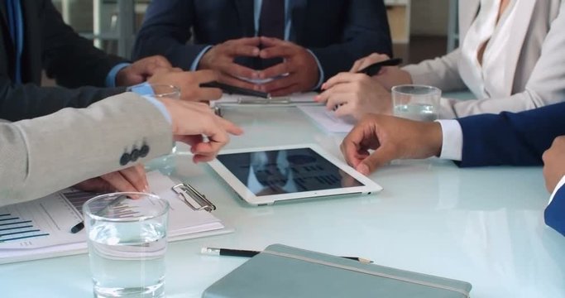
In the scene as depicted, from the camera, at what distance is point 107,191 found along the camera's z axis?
3.68 feet

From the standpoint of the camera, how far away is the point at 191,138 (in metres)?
1.15

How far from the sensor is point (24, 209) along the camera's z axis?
1042mm

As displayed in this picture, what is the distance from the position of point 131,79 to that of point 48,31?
0.35 m

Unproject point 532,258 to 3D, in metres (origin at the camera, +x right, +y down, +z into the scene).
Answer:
(0.31, 0.14, 0.96)

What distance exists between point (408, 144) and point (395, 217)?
276 millimetres

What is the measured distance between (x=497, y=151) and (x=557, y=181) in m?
0.20

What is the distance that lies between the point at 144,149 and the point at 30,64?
2.63ft

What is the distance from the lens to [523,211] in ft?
3.71

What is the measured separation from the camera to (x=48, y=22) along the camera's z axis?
2.04 meters

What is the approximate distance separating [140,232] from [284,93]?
1148 mm

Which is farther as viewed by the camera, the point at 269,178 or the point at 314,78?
the point at 314,78

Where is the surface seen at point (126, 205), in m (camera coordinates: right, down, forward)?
(-0.18, 0.07, 0.90)

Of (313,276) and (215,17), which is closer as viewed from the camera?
(313,276)

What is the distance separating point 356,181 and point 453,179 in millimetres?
183

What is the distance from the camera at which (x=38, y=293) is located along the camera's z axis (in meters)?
0.84

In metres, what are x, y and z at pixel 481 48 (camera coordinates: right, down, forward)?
(0.47, -0.24, 1.81)

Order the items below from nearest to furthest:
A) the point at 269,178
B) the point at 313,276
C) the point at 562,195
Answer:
the point at 313,276 → the point at 562,195 → the point at 269,178

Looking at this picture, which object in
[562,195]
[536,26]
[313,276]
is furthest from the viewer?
[536,26]

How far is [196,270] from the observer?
2.95ft

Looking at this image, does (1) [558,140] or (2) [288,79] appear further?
(2) [288,79]

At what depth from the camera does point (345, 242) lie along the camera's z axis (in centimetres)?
99

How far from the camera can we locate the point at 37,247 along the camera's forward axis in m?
0.93
